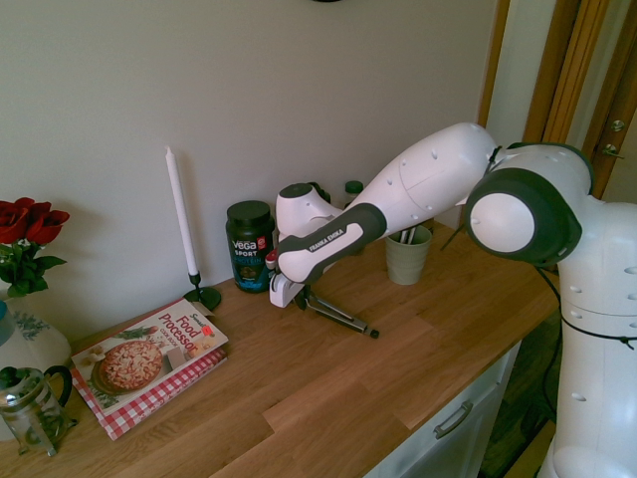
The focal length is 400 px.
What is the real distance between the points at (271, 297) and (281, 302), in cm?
2.7
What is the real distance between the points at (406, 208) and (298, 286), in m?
0.399
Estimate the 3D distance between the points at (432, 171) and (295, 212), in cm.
32.4
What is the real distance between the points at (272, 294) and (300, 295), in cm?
10.5
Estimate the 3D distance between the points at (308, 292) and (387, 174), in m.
0.466
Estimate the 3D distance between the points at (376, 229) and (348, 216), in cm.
4.8
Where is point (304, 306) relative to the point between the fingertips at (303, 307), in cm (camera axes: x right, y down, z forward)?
0.3, -0.7, -2.5
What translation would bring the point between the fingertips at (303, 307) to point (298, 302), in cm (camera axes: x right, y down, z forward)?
-1.2, -1.6, -2.1
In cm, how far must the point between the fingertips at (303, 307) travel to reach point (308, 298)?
3.6
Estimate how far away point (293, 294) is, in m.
0.899
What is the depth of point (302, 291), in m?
0.950
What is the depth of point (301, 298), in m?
0.966
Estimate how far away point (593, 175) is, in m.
0.495
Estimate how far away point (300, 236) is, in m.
0.721
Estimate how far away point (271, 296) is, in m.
0.876
